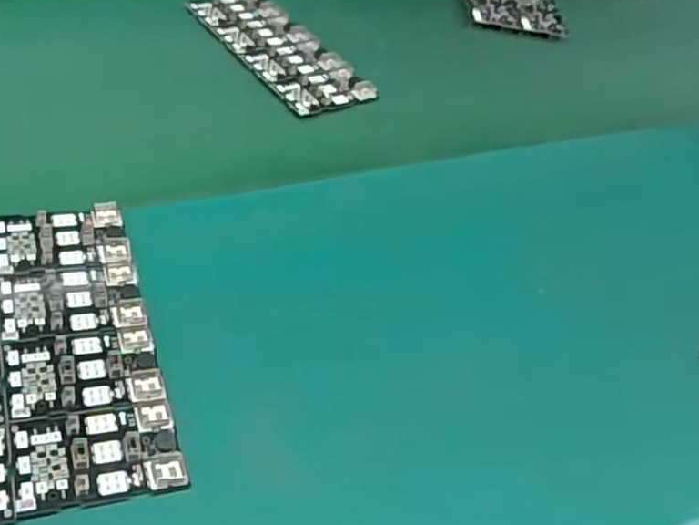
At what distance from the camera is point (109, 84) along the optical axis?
0.675 meters

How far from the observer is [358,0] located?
0.863 metres

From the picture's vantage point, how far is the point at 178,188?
67.4cm

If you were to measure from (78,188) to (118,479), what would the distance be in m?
0.348

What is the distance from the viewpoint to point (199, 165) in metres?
0.676

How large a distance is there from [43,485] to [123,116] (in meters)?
0.403

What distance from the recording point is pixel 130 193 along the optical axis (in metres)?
0.664

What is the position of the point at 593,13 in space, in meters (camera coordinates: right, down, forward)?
(0.273, -0.295, 0.939)

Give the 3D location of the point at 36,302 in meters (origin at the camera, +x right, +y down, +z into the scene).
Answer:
(-0.209, 0.027, 0.447)

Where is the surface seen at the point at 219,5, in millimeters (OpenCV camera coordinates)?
(-147, -288, 783)

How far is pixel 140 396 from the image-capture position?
1.410ft

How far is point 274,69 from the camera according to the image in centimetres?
72.1

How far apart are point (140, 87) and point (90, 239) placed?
0.245 meters

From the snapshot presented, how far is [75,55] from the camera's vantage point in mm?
678

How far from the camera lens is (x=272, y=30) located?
2.537 feet
